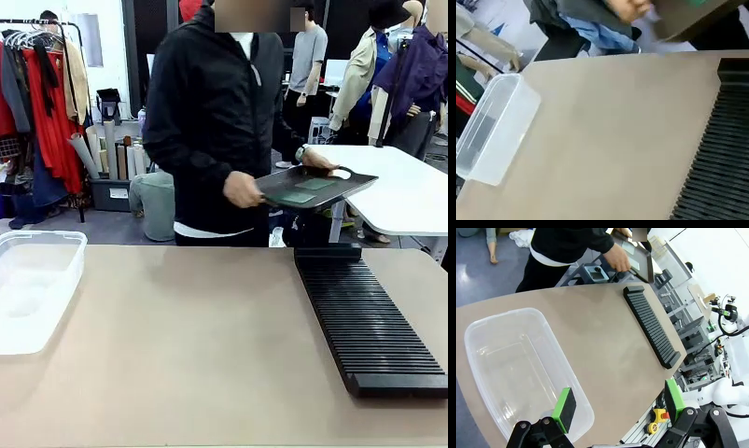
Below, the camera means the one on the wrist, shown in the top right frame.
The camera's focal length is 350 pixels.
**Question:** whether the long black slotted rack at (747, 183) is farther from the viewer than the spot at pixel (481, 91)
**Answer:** Nope.

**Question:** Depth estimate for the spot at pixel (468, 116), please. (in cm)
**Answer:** Approx. 205.0 cm.

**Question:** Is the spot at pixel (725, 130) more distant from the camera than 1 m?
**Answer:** Nope.

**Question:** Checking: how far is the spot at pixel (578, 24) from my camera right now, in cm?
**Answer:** Approx. 212.5 cm.

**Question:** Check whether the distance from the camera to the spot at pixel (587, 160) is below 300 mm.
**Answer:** Nope.

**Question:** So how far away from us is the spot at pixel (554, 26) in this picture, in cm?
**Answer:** Approx. 232.5 cm.

